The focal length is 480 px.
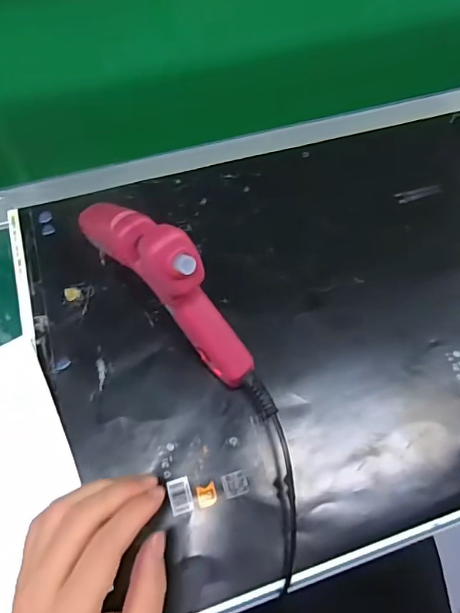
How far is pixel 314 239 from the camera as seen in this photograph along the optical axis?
44.0 centimetres

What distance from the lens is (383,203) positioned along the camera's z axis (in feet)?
1.53

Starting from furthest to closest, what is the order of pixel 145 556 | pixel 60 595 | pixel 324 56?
1. pixel 324 56
2. pixel 145 556
3. pixel 60 595

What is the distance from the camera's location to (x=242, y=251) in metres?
0.43

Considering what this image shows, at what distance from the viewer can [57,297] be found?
1.369 feet

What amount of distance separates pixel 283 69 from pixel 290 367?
909 millimetres

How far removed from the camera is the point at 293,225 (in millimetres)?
439

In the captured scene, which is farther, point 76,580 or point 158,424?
point 158,424

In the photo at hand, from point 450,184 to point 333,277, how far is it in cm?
16.8

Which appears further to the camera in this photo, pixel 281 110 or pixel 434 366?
pixel 281 110

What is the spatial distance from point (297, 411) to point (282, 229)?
0.531 feet

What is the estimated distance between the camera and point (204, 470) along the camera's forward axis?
37.7 centimetres

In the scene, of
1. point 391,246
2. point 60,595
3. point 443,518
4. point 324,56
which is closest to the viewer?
point 60,595

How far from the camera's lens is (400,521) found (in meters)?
0.37

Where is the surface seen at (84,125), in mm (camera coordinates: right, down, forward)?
(-341, -429, 1095)

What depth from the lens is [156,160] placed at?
483 mm

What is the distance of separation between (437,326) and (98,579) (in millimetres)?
321

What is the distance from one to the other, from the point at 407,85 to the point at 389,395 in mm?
822

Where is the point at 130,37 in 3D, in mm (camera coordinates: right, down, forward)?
(-232, -628, 1063)

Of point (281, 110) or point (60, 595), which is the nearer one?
point (60, 595)

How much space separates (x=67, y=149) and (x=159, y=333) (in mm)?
850

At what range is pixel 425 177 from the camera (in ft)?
1.56

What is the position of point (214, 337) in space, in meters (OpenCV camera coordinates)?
(-0.012, 0.022, 0.361)
